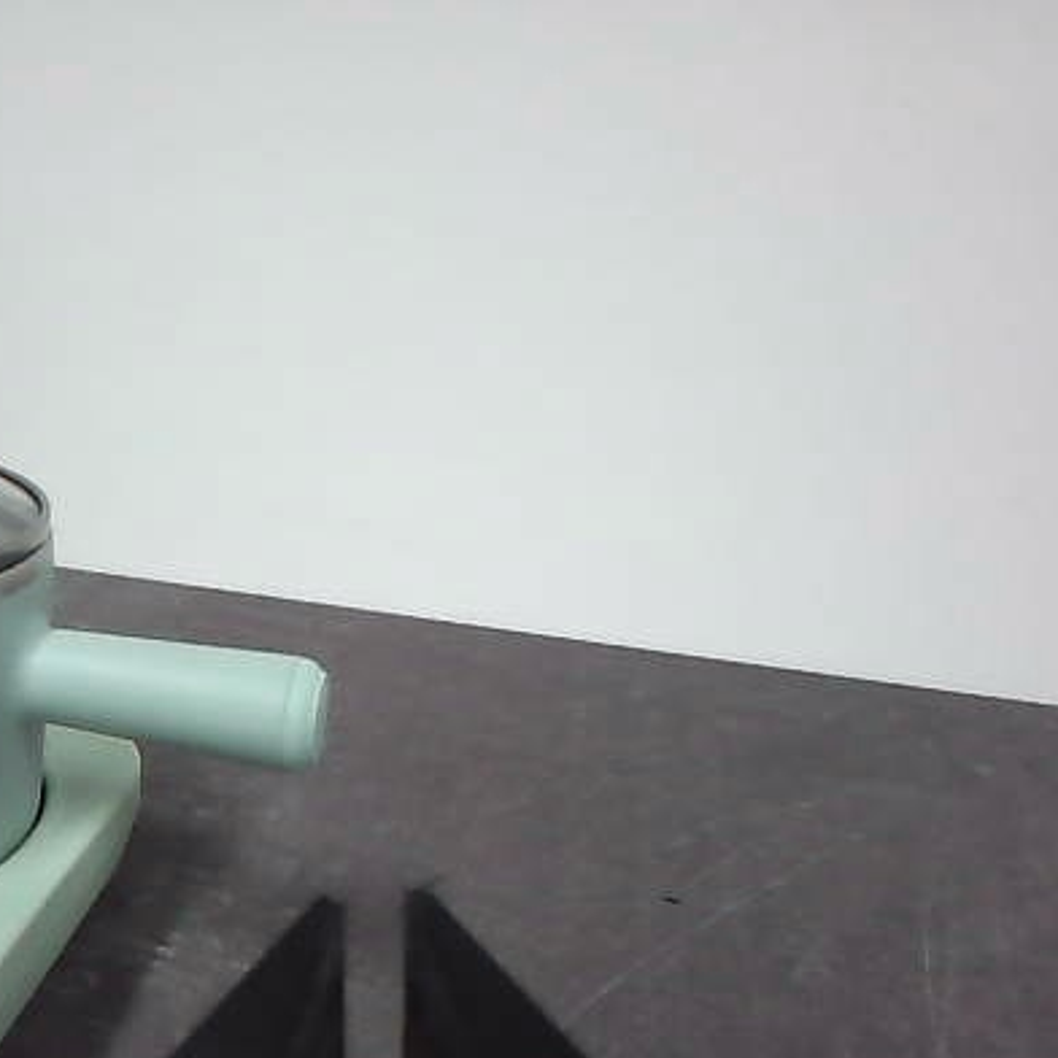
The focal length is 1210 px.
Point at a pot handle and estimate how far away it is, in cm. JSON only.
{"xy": [236, 703], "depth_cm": 32.1}
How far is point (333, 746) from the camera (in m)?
0.57
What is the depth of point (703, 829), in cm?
52.5
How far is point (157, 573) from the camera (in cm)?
77.5
